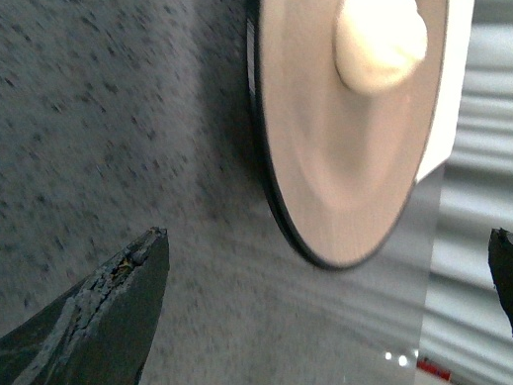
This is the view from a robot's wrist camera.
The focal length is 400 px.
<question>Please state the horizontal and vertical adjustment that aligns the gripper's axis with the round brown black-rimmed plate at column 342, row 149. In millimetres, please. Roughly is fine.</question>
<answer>23 right, 46 down</answer>
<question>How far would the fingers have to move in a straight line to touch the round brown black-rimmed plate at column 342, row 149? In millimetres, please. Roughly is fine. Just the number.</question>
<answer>138</answer>
